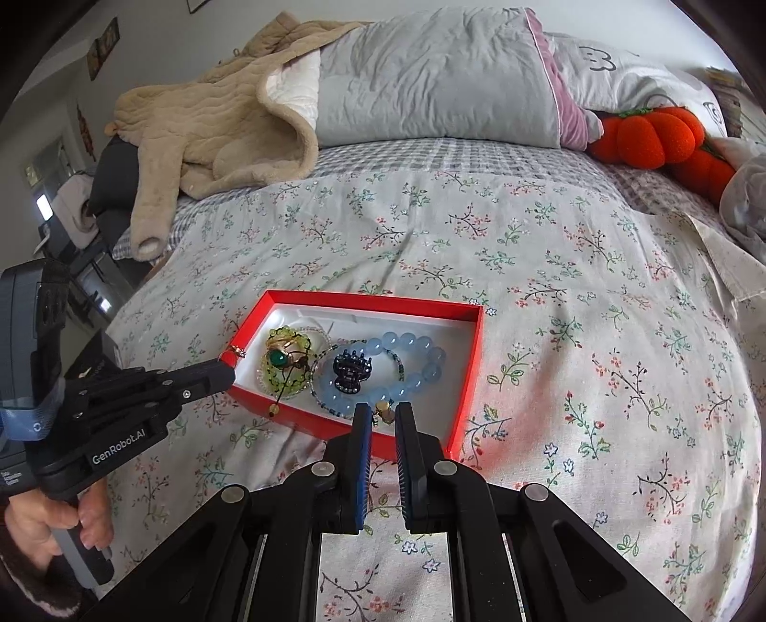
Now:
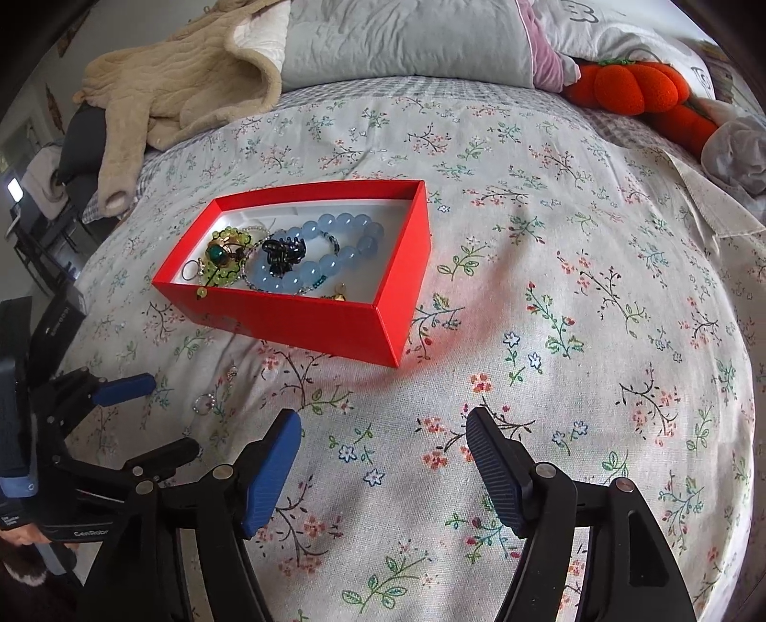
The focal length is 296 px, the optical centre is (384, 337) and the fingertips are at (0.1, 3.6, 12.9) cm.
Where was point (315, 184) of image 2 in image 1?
[375, 296]
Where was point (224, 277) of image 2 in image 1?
[289, 386]
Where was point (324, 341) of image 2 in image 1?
[388, 452]
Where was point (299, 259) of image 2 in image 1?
[367, 377]
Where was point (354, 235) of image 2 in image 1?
[417, 357]
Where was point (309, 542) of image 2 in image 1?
[375, 616]
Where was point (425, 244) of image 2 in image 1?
[478, 357]
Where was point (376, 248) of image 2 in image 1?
[439, 374]
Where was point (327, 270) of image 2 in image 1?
[396, 396]
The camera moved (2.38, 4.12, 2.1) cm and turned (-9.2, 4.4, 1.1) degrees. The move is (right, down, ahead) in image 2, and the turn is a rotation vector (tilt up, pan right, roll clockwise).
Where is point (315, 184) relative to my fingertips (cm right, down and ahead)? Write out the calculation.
Match in image 1: (375, 296)
Lens distortion: too large to triangulate
Estimated depth: about 17.0 cm
Right of the camera: about -4.5 cm
Down from the camera: about -9.9 cm
From the fingertips = (right, down, depth) - fingertips = (-4.5, -9.9, 17.0) - (0.1, 3.6, 12.9) = (-4.6, -13.5, 4.1) cm
If I closed now, would that point be between the fingertips? no
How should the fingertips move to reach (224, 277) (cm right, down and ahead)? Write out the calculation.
Match in image 1: (289, 386)
Lens distortion: too large to triangulate
Estimated depth: about 16.5 cm
Right of the camera: about -10.2 cm
Down from the camera: about -3.8 cm
From the fingertips = (right, down, depth) - fingertips = (-10.2, -3.8, 16.5) - (0.1, 3.6, 12.9) = (-10.3, -7.4, 3.6) cm
If I closed now, would that point be between the fingertips? no
